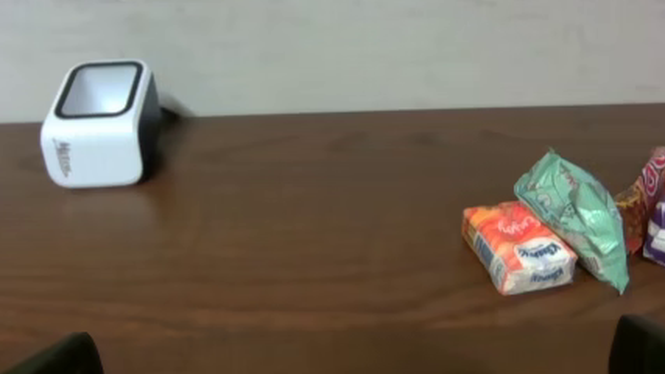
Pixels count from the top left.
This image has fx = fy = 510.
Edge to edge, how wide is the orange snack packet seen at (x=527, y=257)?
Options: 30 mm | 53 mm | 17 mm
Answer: 53 mm
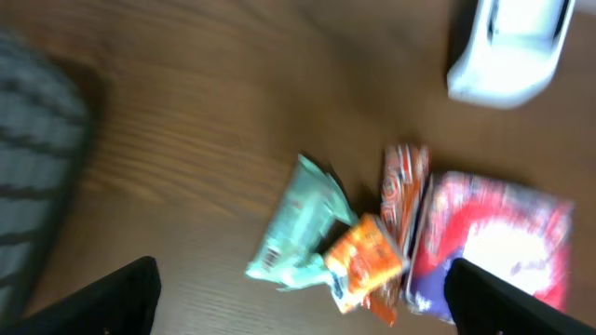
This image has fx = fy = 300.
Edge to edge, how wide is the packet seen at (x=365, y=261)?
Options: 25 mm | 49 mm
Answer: 49 mm
